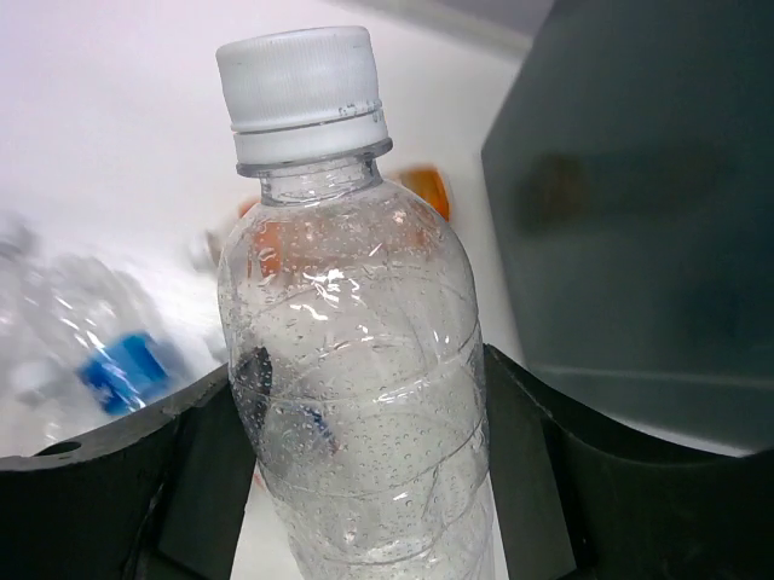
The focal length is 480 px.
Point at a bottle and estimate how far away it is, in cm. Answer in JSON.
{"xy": [87, 317], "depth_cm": 39.6}
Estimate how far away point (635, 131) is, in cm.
22.4
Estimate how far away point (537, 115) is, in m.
0.320
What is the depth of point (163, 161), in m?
0.431
